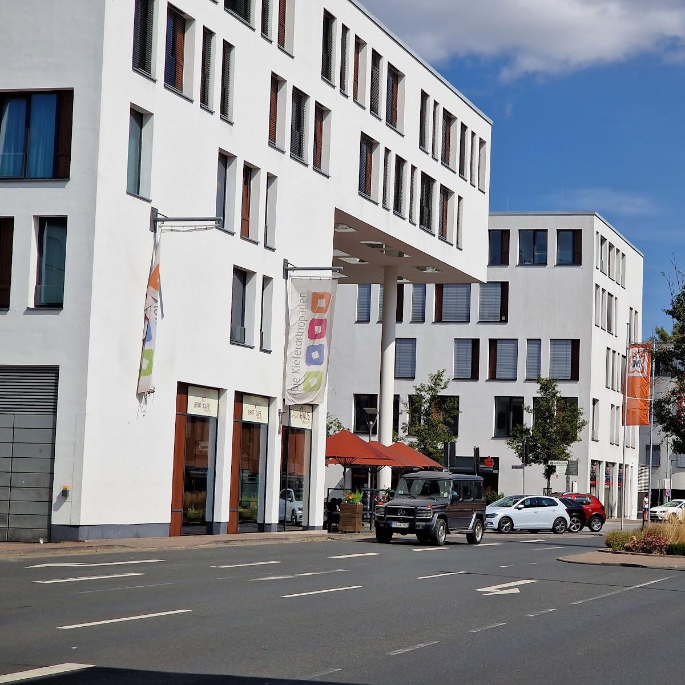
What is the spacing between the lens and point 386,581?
1919 centimetres

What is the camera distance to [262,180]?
3422cm

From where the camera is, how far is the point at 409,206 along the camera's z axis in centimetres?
4441

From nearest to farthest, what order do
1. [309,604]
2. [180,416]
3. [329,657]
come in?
1. [329,657]
2. [309,604]
3. [180,416]

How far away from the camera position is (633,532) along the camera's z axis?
30438mm

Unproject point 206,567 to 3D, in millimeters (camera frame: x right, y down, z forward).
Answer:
(-2416, 4003, 20703)

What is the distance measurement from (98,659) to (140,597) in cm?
508

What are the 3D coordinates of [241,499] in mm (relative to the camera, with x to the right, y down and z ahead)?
(-2900, 4485, 33250)

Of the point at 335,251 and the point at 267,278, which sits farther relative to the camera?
the point at 335,251

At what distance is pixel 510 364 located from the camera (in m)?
75.6

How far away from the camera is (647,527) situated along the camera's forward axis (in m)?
30.9

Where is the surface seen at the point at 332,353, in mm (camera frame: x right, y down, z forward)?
(-672, 710, 78125)

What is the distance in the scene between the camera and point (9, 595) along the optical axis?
1451 centimetres

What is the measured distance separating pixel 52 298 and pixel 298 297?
10435 mm

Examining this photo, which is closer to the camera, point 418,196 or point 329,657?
point 329,657

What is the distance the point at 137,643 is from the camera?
10.6 m

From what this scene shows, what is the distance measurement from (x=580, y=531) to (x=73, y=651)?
42.0 metres

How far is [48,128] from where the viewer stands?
27125 millimetres

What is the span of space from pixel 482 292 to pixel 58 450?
176ft

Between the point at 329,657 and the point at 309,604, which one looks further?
the point at 309,604

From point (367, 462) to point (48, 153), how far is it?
621 inches

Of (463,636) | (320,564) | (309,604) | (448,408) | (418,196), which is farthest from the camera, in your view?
(448,408)

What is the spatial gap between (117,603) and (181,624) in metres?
2.11
